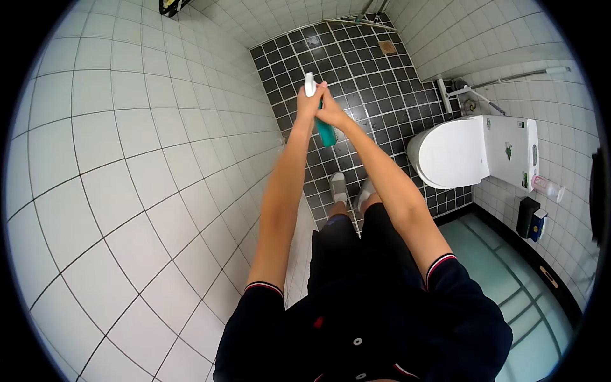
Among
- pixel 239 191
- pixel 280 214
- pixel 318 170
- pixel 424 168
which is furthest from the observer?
pixel 318 170

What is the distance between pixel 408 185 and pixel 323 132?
12.94 inches

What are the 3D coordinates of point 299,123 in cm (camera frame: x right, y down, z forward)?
(-1.6, -17.1, 43.0)

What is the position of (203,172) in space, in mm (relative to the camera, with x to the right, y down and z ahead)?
(-254, -62, 435)

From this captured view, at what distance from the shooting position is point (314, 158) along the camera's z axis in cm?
132.3

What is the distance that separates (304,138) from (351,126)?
11.0 cm

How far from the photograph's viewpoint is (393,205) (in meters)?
0.335

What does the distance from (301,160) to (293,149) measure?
3.1 centimetres

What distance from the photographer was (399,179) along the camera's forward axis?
0.331 metres

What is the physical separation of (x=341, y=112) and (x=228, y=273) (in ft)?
1.539

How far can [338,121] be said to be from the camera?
1.401ft

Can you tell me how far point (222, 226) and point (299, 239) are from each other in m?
0.570

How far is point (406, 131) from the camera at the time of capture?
1172 mm

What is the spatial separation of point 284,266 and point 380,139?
1153mm

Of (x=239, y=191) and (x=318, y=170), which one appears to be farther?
(x=318, y=170)

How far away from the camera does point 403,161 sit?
125.7cm

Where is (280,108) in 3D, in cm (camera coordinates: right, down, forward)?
(-17.9, -62.7, 127.9)

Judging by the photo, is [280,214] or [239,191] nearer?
[280,214]

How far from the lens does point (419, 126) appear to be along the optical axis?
113.4 cm

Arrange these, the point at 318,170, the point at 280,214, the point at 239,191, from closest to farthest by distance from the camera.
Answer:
1. the point at 280,214
2. the point at 239,191
3. the point at 318,170

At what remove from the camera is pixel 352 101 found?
3.733 ft

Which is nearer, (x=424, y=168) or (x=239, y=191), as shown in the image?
(x=239, y=191)

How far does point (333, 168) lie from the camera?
4.359 feet
